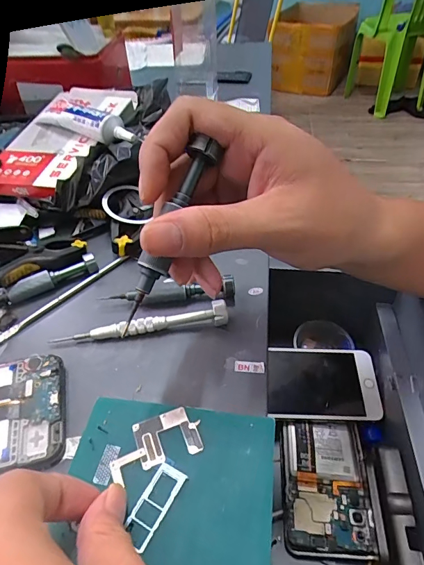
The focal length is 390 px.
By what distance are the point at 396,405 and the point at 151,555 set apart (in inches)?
11.37

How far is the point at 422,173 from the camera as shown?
1798 mm

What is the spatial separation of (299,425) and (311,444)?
0.067 ft

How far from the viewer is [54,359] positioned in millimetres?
269

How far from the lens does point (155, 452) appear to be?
0.214 metres

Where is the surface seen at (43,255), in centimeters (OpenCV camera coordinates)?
(-14.0, -2.2, 32.7)

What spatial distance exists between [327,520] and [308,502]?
0.062 feet

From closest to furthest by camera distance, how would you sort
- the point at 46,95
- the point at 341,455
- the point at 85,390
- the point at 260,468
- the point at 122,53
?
the point at 260,468 → the point at 85,390 → the point at 341,455 → the point at 46,95 → the point at 122,53

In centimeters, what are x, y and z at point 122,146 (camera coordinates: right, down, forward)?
(-8.6, -13.2, 38.1)

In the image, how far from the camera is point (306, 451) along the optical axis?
36.9 centimetres

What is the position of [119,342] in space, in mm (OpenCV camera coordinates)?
(-68, 44, 288)

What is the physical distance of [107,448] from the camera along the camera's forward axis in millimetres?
216

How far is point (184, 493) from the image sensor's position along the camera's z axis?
0.652 feet

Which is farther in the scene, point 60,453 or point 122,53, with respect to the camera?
point 122,53

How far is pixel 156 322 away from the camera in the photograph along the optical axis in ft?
0.949

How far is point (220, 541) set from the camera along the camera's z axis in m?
0.183

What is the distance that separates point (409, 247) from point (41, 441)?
0.831ft

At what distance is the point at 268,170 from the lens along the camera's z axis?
0.197 metres

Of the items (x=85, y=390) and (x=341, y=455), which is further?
(x=341, y=455)

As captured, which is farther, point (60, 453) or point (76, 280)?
point (76, 280)

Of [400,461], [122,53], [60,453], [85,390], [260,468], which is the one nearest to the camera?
[260,468]

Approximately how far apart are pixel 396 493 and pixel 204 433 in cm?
19.5

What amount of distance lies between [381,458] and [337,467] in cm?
4.2
